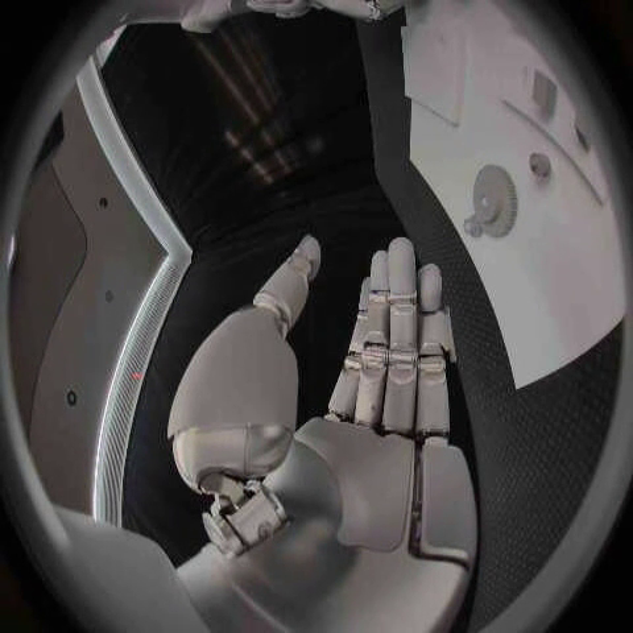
### How much distance separates the camera from the point at (422, 214)?
13.3 inches

### how far apart the point at (181, 343) and the point at (178, 187)
41.2 inches

### From this vantage point, how far off is the point at (211, 202)?
48.5 inches

### From where the camera stands, is the point at (181, 343) or the point at (181, 253) closer?
the point at (181, 343)

### What depth does the camera see the point at (173, 319) at?
50.5 inches

### Does the camera see the point at (178, 187) at a greater distance than the point at (321, 118)?
yes

### Could you work out the distance between the point at (422, 214) and the point at (181, 253)?
80.1 inches

### How far apart are the point at (321, 118) and the point at (211, 202) in real space, point to point?
40.7 inches

